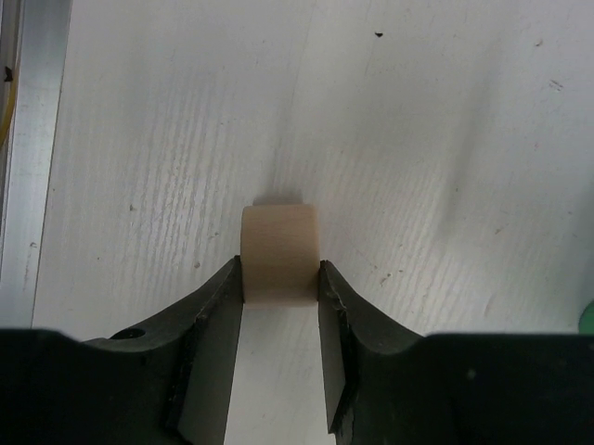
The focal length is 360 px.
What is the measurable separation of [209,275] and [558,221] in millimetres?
164

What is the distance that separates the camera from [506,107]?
0.513 ft

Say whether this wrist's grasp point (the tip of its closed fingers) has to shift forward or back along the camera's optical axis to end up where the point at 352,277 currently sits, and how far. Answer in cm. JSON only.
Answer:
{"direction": "forward", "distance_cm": 2.0}

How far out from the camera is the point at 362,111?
0.155 meters

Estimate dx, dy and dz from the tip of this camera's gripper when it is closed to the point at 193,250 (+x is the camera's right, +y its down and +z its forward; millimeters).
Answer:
(-41, -6, 15)

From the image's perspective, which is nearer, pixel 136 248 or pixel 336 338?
pixel 336 338

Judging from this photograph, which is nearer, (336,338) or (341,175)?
(336,338)

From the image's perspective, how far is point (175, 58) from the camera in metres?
0.148

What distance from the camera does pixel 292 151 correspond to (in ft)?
0.515

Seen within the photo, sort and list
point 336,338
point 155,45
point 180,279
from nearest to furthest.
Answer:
1. point 336,338
2. point 155,45
3. point 180,279

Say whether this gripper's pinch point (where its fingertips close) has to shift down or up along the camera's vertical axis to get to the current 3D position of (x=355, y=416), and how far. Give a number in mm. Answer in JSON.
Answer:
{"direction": "down", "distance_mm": 19}

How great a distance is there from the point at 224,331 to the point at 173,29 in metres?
0.121

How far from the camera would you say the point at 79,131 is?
153 mm

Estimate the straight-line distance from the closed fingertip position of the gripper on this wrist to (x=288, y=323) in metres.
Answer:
0.037

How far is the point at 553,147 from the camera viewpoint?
160 mm

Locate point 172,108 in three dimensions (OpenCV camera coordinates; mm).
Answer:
(-53, -50, 152)

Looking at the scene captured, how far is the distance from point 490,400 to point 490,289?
0.534 ft

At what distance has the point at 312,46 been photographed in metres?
0.149

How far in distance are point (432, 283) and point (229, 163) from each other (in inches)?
4.27

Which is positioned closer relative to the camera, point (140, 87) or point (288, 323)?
point (140, 87)

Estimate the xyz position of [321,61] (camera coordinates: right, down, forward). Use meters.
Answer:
(0.010, -0.069, 0.150)

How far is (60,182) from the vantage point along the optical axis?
157 millimetres

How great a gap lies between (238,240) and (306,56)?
0.275 feet

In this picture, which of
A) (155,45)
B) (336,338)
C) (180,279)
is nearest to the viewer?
(336,338)

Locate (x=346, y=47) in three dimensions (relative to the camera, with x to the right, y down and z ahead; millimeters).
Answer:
(20, -74, 149)

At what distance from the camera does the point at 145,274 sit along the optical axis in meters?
0.166

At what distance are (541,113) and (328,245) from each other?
11.0cm
